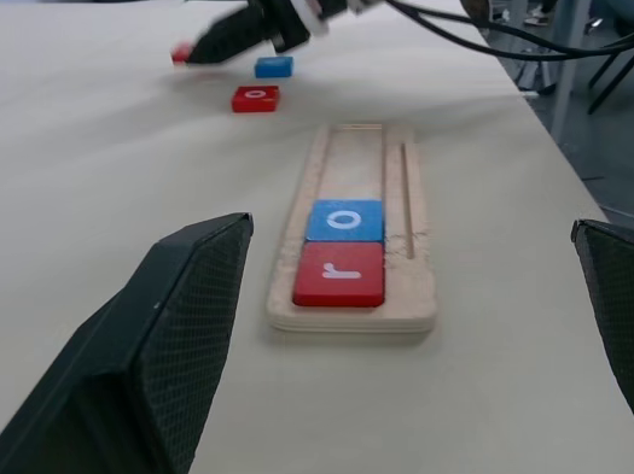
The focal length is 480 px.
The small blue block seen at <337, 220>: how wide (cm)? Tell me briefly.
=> Edge to edge, the small blue block seen at <337, 220> spans 2.9 cm.
